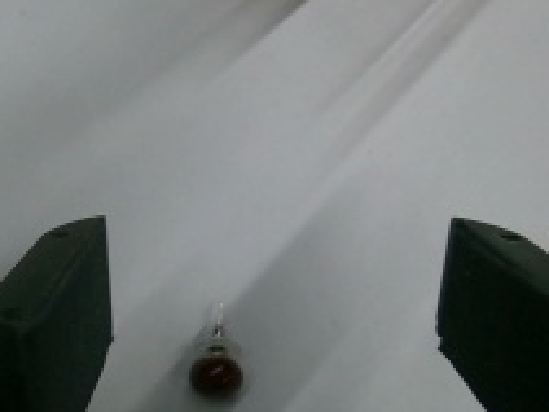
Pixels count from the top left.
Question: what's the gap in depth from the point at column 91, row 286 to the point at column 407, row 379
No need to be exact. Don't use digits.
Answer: six centimetres

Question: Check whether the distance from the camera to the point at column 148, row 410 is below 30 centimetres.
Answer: yes

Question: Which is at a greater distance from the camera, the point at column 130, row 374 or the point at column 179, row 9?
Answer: the point at column 179, row 9

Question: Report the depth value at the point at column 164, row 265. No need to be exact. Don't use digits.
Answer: fourteen centimetres

